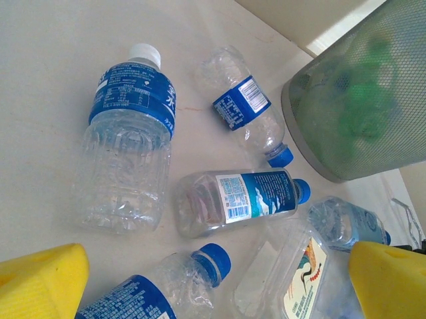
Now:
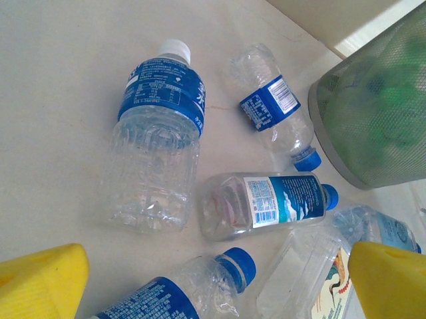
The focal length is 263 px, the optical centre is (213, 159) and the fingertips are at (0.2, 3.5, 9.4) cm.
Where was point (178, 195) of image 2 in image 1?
[148, 195]
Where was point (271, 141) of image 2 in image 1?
[245, 140]
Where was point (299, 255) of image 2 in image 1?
[274, 247]
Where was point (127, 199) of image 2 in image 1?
[98, 200]
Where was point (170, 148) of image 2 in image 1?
[140, 150]
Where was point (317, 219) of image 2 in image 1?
[290, 212]
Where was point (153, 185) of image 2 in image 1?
[123, 186]
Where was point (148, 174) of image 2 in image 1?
[118, 175]
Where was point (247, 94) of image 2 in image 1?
[219, 95]
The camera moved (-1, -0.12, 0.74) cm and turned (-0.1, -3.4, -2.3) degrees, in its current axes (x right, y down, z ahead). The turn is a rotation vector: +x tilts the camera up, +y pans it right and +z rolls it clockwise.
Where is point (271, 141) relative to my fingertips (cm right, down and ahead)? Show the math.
Match in image 1: (245, 140)
Lens distortion: small
With the camera's turn undone = (245, 140) rotated by (0.1, 3.4, 2.3) degrees = (262, 141)
Parallax in x = 262 - 271 = -9 px, too small to triangulate
Depth by eye ≈ 29.6 cm
Right of the camera = (x - centre x) × depth / focal length = (271 - 213) × 29.6 / 263 = 6.5 cm
Down from the camera = (y - centre y) × depth / focal length = (141 - 159) × 29.6 / 263 = -2.0 cm
Offset = (right, down, depth) - fingertips = (6.5, -2.0, 29.6) - (0.2, 3.5, 9.4) = (6.3, -5.5, 20.2) cm
Between the fingers? no
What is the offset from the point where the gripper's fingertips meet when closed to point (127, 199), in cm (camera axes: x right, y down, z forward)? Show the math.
Match in image 1: (98, 200)
Lens distortion: small
With the camera's turn undone = (98, 200) rotated by (0.1, 3.4, 2.3) degrees = (115, 194)
Parallax in x = 115 - 127 = -12 px
Pixels from centre = 115 - 213 = -98 px
Depth = (focal length × move right - pixels from centre × move ahead) / parallax = (263 × (-1) - (-98) × 0.74) / (-12) = (-263 - (-72.52)) / (-12) = -190.48 / (-12) = 15.9 cm
Right of the camera = (x - centre x) × depth / focal length = (127 - 213) × 15.9 / 263 = -5.2 cm
Down from the camera = (y - centre y) × depth / focal length = (199 - 159) × 15.9 / 263 = 2.4 cm
Offset = (right, down, depth) - fingertips = (-5.2, 2.4, 15.9) - (0.2, 3.5, 9.4) = (-5.4, -1.1, 6.5) cm
Between the fingers? no
